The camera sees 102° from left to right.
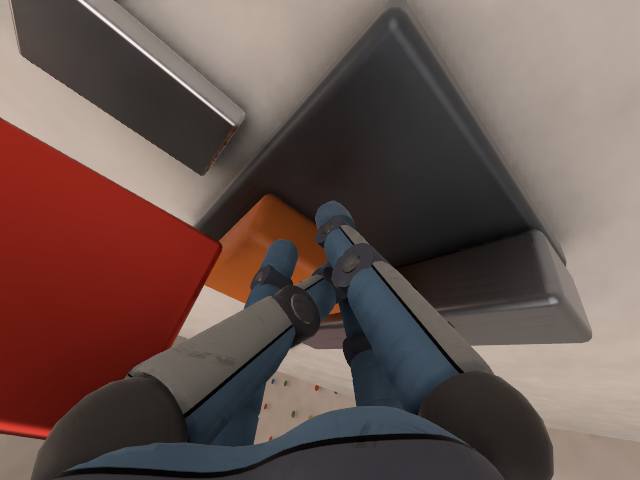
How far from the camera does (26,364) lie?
91mm

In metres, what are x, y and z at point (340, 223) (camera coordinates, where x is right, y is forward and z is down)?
(0.009, 0.111, -0.007)

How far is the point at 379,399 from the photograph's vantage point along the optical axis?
0.10m

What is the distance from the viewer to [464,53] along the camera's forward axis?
14.1cm

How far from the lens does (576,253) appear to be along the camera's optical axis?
24.1 cm

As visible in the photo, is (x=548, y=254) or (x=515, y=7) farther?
(x=548, y=254)

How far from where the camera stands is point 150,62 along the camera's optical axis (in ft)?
0.54

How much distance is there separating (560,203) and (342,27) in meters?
0.21

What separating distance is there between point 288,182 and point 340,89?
0.08 m

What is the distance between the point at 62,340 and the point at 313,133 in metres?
0.16

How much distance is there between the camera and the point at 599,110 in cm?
14.9

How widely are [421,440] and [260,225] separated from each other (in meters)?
0.18

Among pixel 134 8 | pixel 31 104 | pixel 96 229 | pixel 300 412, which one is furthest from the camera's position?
pixel 300 412

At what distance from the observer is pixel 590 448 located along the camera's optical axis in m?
1.34

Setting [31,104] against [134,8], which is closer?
[134,8]

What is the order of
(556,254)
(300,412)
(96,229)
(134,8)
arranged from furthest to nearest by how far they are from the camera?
1. (300,412)
2. (556,254)
3. (134,8)
4. (96,229)

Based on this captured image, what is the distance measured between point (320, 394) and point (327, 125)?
3.26 m

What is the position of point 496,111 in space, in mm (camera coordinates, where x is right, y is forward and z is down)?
(110, 161, -80)

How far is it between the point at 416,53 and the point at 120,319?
7.09 inches

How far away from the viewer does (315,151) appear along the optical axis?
17.9 centimetres

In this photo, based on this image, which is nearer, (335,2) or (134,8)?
(335,2)

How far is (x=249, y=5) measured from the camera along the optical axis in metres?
0.15

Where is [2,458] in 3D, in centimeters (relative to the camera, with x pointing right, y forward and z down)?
(-364.3, 297.4, 250.7)
